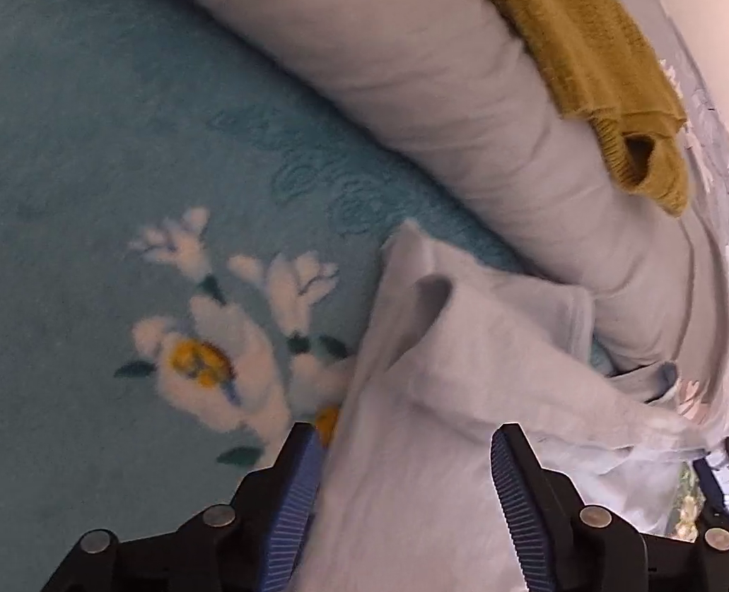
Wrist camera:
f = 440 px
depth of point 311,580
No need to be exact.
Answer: approximately 16 centimetres
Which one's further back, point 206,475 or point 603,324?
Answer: point 603,324
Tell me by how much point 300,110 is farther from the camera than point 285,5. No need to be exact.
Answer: approximately 6 centimetres
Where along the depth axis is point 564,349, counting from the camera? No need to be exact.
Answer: approximately 24 centimetres
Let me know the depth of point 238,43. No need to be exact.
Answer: approximately 20 centimetres
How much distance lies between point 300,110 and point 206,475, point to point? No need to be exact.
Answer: approximately 19 centimetres
